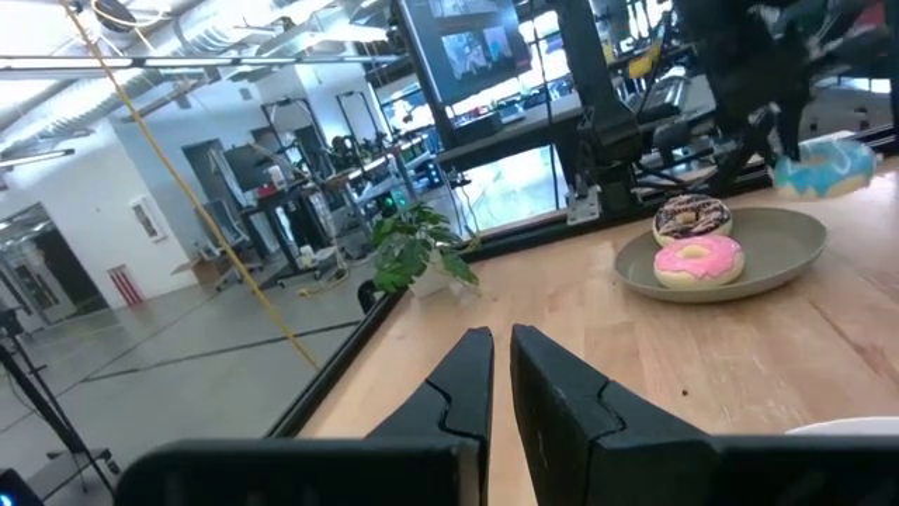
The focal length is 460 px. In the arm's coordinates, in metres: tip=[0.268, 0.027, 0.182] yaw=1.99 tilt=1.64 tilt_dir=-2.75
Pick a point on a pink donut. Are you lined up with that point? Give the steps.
Pink donut: pixel (698, 260)
Where the gripper would land, going straight down: below the image
Offset right in the image ≈ 0.186 m
Offset up in the image ≈ 0.314 m
Image right, in the arm's axes = (cos(yaw), sin(yaw)) = (cos(1.99), sin(1.99)) = (-0.407, 0.913)
Image up, in the arm's axes = (-sin(yaw), cos(yaw)) = (-0.913, -0.407)
Move = offset right · image right + offset up · image up = 0.186 · (-0.407, 0.913) + 0.314 · (-0.913, -0.407) = (-0.362, 0.042) m
Target = tip + move = (0.268, 0.027) + (-0.362, 0.042) = (-0.094, 0.069) m
Distance to move = √((-0.362)² + 0.042²) = 0.364 m
Lined up (within 0.02 m)? 0.364 ≥ 0.02, so no
